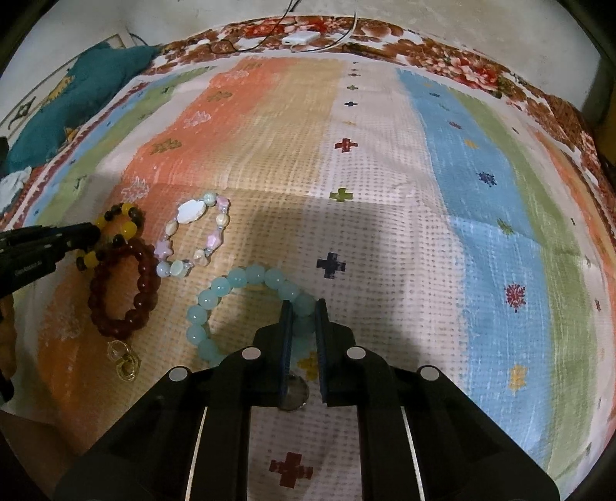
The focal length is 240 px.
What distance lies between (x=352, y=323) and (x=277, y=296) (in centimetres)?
4.2

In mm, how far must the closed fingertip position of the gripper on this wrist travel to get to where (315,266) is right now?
30

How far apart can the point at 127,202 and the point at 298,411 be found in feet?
0.67

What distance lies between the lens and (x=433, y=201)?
0.518ft

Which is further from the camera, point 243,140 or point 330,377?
point 243,140

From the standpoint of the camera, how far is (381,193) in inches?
6.38

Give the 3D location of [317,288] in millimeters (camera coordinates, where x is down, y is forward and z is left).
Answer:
(19, 128, -5)

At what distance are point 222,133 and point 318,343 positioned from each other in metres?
0.22

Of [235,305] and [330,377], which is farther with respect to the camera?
[235,305]

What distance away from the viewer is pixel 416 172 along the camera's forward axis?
0.18 m

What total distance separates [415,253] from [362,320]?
0.181ft

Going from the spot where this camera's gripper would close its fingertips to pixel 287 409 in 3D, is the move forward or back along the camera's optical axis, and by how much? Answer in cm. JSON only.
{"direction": "back", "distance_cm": 3.3}

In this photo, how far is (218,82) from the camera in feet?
0.99

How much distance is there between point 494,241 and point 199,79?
1.666 ft

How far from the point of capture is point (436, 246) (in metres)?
0.14

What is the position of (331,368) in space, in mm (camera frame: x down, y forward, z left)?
(39, 74, -8)

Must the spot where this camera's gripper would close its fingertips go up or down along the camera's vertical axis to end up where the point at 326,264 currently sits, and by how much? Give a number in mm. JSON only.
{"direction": "up", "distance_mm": 30}

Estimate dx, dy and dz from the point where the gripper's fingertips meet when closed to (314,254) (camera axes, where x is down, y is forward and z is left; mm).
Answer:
(-35, 9, -3)

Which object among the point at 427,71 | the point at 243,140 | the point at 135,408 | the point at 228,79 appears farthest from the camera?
the point at 427,71

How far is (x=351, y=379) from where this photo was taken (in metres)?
0.07

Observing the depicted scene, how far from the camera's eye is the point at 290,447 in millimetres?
85

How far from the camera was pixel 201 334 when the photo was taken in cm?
11.5

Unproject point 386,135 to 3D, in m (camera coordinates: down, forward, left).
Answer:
(-0.118, 0.207, -0.079)

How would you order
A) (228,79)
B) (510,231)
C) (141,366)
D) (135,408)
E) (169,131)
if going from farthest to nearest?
(228,79) → (169,131) → (510,231) → (141,366) → (135,408)

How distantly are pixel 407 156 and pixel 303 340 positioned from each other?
0.18 m

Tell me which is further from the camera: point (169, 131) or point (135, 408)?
point (169, 131)

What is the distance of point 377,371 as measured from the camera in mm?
67
